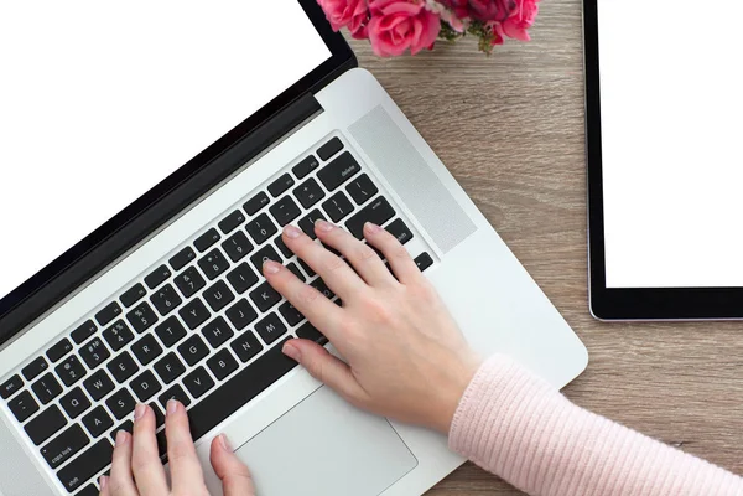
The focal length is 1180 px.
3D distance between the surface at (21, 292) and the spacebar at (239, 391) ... 15 centimetres
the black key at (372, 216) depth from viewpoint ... 76 centimetres
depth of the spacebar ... 75 centimetres
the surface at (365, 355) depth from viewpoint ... 75 centimetres
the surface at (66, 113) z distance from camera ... 74 centimetres
